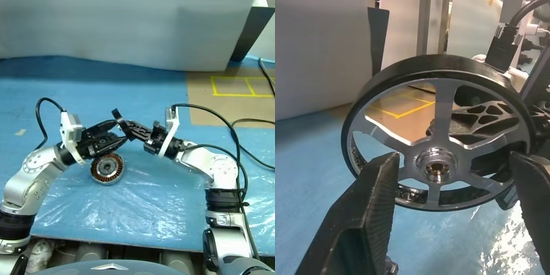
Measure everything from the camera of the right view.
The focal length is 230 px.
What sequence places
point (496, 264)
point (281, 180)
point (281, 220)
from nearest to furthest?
point (496, 264), point (281, 220), point (281, 180)

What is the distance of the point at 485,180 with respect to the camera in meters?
0.114

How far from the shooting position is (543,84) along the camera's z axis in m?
0.136

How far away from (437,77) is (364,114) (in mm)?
35

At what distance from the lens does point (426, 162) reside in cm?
10.5

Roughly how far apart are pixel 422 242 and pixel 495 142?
0.593ft

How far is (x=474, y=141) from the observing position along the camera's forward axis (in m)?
0.104

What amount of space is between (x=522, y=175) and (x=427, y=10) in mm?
861

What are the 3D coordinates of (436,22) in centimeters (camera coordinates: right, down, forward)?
(9.3, -44.5, 86.4)

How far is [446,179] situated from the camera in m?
0.111

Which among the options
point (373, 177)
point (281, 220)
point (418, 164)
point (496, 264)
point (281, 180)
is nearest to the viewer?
point (373, 177)

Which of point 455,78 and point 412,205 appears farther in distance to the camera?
point 412,205

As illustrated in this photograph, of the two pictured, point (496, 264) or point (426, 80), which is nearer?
point (426, 80)

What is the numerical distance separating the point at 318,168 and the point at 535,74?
1.131 ft

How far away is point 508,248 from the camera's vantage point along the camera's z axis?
0.243 meters

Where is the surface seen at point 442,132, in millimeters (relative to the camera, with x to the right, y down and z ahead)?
(13, -2, 97)

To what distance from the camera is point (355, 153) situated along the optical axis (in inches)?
4.42

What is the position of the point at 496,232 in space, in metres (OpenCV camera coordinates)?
(0.100, 0.114, 0.261)

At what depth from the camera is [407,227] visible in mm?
259

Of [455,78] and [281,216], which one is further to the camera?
[281,216]

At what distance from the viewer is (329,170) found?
0.374 meters

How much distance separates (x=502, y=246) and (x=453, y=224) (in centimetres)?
6.0

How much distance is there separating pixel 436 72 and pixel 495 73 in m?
0.026
